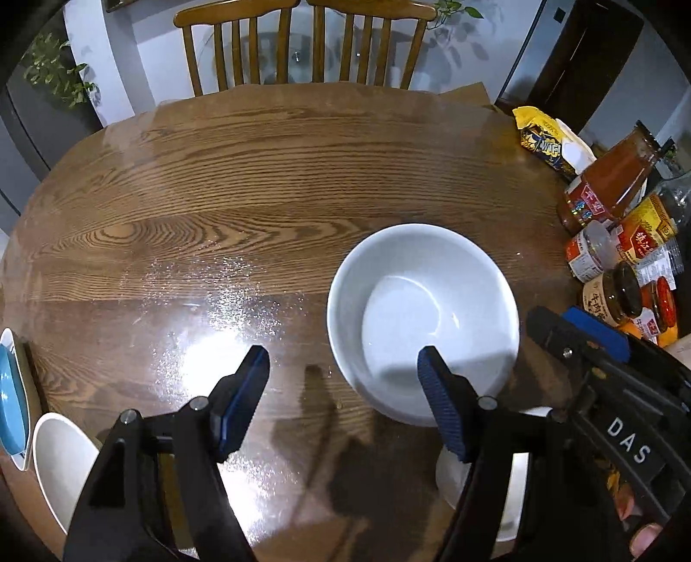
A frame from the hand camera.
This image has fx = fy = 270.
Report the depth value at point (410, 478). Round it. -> The camera is 0.14 meters from point (410, 478).
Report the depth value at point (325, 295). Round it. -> The camera is 0.18 meters from point (325, 295).
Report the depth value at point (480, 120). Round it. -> The camera is 0.31 meters from point (480, 120).
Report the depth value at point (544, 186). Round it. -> The camera is 0.27 meters from point (544, 186).
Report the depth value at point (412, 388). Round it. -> The camera is 0.15 meters from point (412, 388).
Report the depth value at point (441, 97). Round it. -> The camera is 0.32 meters from point (441, 97).
